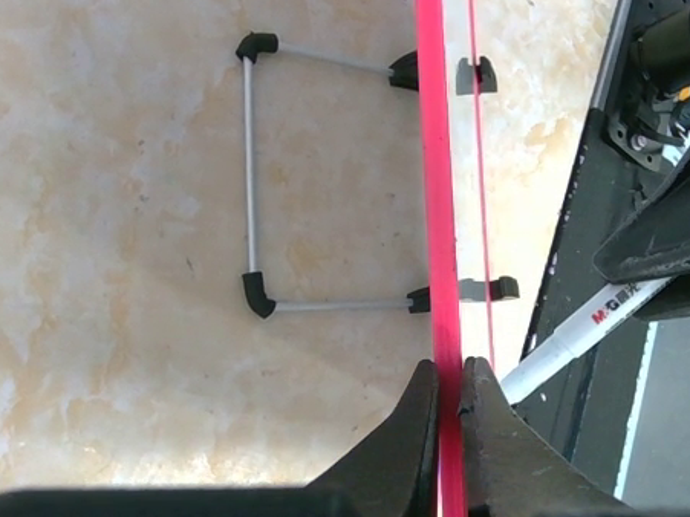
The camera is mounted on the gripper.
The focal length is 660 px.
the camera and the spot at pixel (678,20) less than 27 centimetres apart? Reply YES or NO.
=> NO
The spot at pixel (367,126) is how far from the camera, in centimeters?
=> 42 centimetres
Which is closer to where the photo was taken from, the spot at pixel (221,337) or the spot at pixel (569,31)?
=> the spot at pixel (221,337)
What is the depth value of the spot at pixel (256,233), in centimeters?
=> 37 centimetres
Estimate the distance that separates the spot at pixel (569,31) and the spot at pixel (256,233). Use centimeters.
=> 32 centimetres
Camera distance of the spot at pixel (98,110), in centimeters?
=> 35 centimetres
